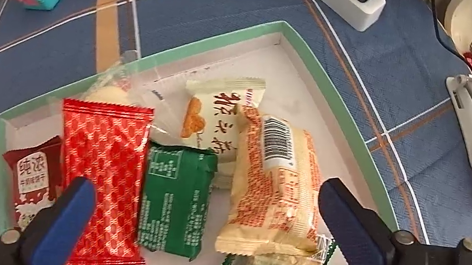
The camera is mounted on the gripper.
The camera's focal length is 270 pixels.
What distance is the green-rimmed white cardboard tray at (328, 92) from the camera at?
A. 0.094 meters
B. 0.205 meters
B.
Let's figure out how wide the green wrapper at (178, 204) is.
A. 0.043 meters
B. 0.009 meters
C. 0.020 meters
A.
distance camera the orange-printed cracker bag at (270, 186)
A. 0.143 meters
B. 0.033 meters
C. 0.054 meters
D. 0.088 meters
A.
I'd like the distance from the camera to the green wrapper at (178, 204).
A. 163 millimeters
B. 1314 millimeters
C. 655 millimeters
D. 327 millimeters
A.
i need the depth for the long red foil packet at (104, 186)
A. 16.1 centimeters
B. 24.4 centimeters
A.
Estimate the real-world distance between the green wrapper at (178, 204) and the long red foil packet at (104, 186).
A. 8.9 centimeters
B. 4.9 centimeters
B.
